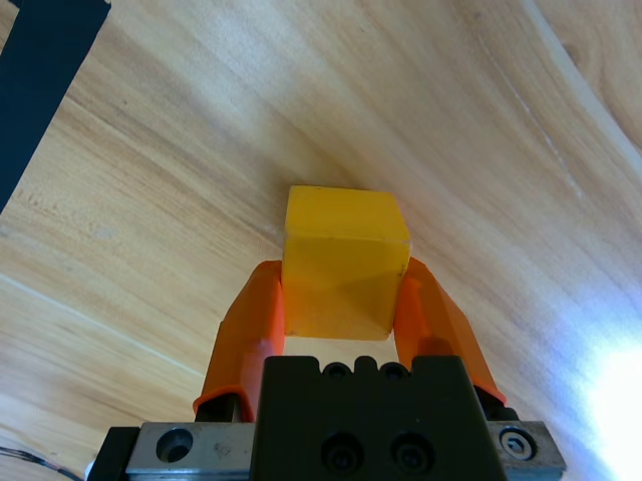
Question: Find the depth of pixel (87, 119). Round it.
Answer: 14 cm.

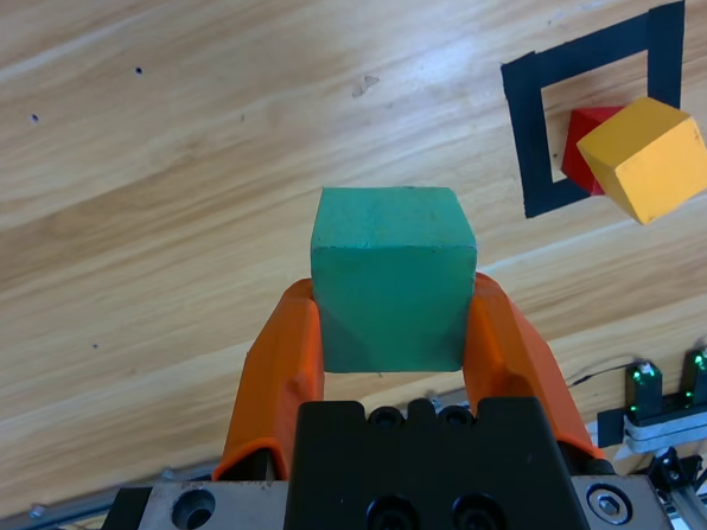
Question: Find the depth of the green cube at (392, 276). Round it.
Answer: 12 cm.

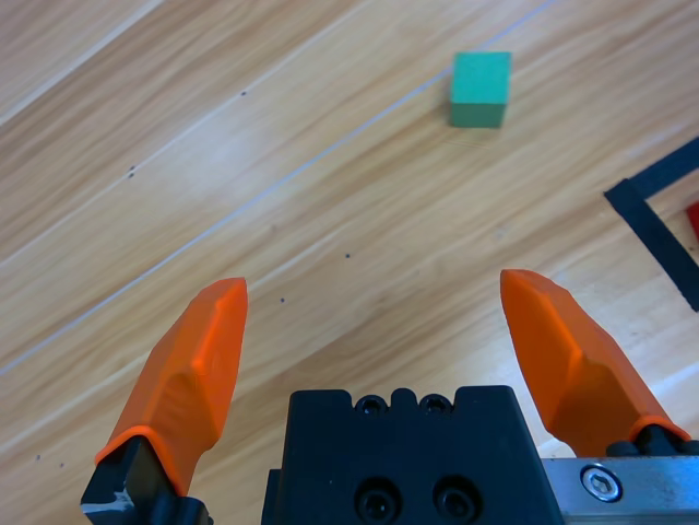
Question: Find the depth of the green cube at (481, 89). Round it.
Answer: 31 cm.

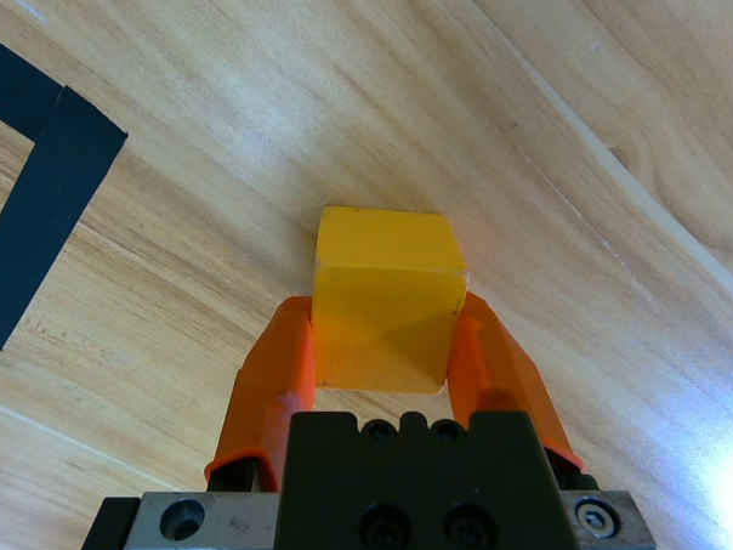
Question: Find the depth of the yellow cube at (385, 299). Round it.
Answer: 12 cm.

